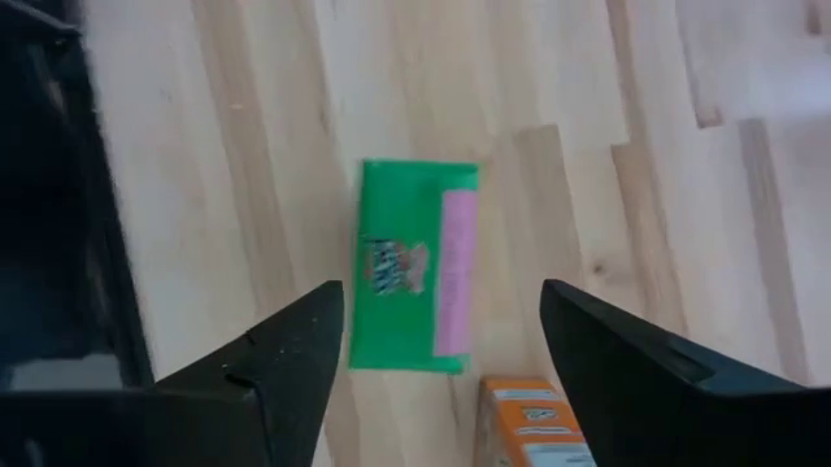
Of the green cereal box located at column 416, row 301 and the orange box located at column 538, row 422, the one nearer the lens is the green cereal box.
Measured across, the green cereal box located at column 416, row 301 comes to 0.039 m.
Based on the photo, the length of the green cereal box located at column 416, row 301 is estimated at 0.070 m.
